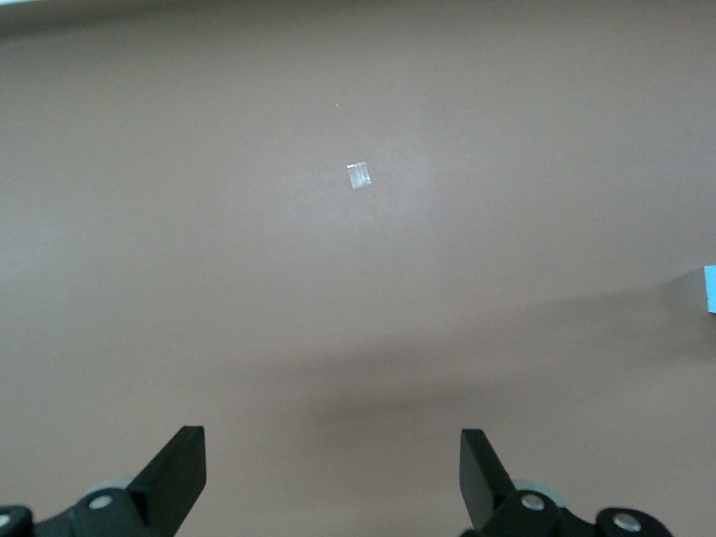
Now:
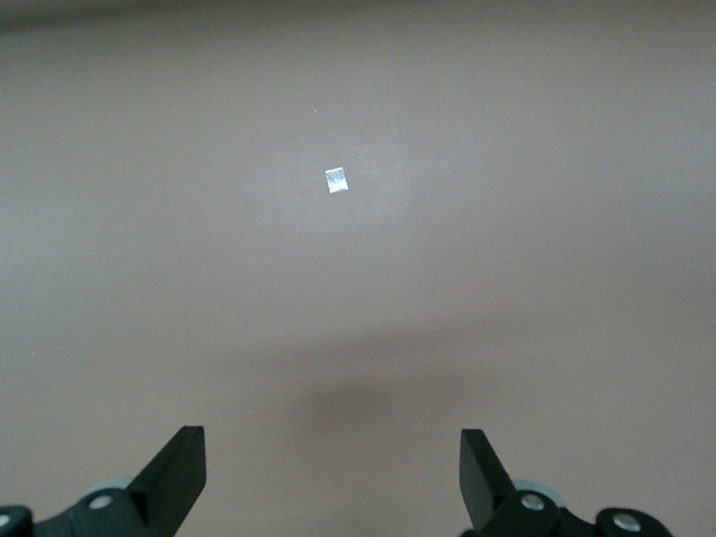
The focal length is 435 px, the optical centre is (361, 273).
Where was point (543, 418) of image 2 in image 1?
[574, 421]
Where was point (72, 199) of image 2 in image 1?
[92, 197]
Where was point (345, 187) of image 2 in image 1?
[368, 182]
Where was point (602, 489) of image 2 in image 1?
[638, 497]
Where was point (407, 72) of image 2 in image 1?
[431, 64]
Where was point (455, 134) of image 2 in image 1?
[481, 127]
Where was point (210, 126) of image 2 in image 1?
[231, 122]
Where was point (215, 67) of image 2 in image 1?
[236, 62]
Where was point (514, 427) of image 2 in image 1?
[544, 430]
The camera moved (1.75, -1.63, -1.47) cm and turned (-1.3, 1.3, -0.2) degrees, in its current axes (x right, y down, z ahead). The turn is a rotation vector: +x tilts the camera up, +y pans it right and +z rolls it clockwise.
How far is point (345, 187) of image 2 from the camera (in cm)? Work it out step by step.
Same point in image 1: (368, 182)
Lens distortion: small
Corrected for the turn = (368, 182) rotated by (1.3, -1.3, 0.2) degrees = (358, 172)
Shift in y = 172 − 187 = -15 px
Pixels from centre = 172 − 273 = -101 px
Depth = (focal length × move down − pixels from centre × move ahead) ÷ shift = (435 × (-1.63) − (-101) × (-1.47)) ÷ (-15) = (-709.05 − 148.47) ÷ (-15) = -857.52 ÷ (-15) = 57.2 cm
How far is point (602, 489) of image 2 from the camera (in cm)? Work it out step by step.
Same point in image 1: (638, 497)
Lens distortion: small
Corrected for the turn = (638, 497) rotated by (1.3, -1.3, 0.2) degrees = (621, 483)
Shift in x = 621 − 602 = 19 px
Pixels from centre = 621 − 361 = 260 px
Depth = (focal length × move right − pixels from centre × move ahead) ÷ shift = (435 × 1.75 − 260 × (-1.47)) ÷ 19 = (761.25 − (-382.2)) ÷ 19 = 1143.45 ÷ 19 = 60.2 cm
